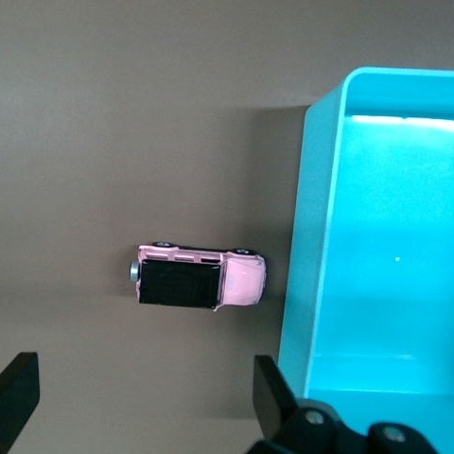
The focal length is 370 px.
Operator: Where does the turquoise bin located at 379,236 sit laterally compared with the fingertips?
a. 22.1 cm left
b. 22.1 cm right
Robot: b
Operator: In the gripper's own coordinates, how far up or down is the turquoise bin located at 379,236 from its approach axis?
a. 2.7 cm down
b. 2.7 cm up
Robot: b
